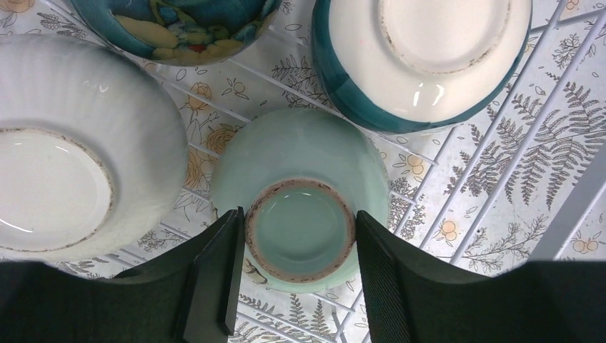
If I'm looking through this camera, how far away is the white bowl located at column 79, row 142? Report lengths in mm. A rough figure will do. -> 119 mm.
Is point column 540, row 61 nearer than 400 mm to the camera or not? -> Yes.
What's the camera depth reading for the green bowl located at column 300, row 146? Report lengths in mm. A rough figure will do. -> 157 mm.
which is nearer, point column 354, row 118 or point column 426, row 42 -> Point column 426, row 42.
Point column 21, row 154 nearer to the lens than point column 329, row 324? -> Yes.
